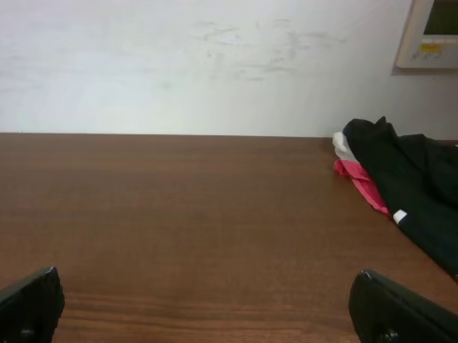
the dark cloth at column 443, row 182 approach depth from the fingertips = 29 cm
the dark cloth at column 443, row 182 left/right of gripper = right
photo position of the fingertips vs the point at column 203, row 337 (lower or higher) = higher
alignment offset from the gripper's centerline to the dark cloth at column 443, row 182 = right: 31 cm, down: 11 cm
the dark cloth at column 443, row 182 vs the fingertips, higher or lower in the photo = higher
